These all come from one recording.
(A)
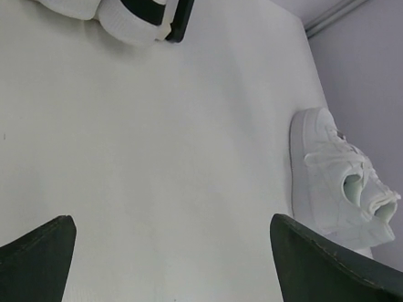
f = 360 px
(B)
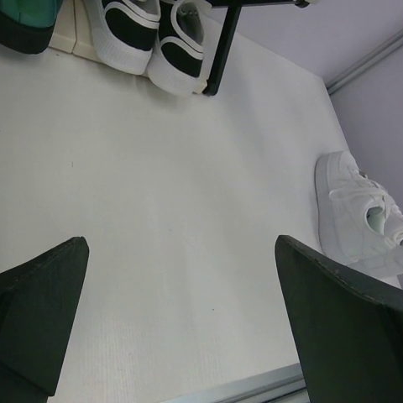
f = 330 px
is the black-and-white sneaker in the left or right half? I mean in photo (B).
left
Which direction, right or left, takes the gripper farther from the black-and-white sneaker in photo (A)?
right
